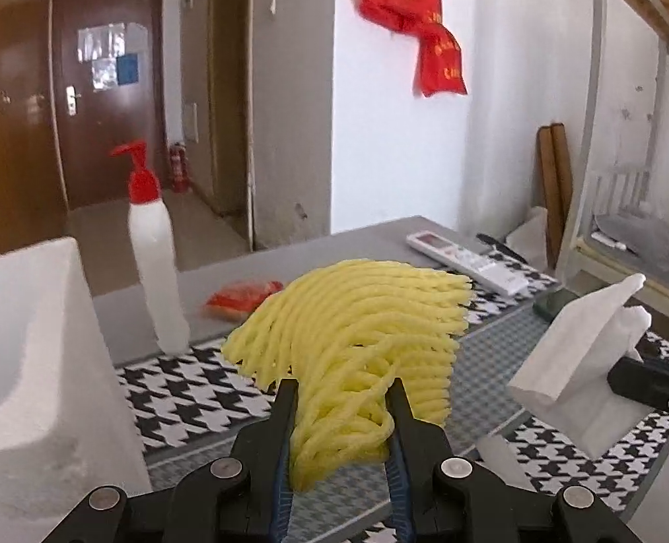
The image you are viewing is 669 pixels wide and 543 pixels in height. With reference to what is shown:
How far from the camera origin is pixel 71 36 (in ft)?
8.387

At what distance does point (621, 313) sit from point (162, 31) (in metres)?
3.966

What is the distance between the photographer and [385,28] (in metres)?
1.316

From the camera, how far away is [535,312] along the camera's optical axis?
443 mm

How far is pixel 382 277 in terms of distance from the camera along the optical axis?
135 millimetres

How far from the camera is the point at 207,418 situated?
0.304m

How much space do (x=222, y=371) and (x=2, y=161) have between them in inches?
68.60

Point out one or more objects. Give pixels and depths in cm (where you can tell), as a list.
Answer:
- worktop [203,401]: 32.1 cm
- yellow net [356,335]

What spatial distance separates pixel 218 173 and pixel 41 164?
1.300 m

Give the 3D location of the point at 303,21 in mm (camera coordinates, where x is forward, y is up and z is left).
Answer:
(1377, 982, 124)

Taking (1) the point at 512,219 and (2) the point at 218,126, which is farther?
(2) the point at 218,126

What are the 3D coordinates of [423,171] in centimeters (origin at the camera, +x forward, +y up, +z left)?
(169.7, 43.3, -38.4)

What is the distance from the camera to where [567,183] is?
7.045 feet

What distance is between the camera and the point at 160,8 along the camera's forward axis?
2.869 metres

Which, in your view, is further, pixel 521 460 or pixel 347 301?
pixel 521 460

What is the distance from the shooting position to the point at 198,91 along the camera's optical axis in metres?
2.792

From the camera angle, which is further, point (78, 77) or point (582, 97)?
point (78, 77)

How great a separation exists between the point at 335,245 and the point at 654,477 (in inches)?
19.99
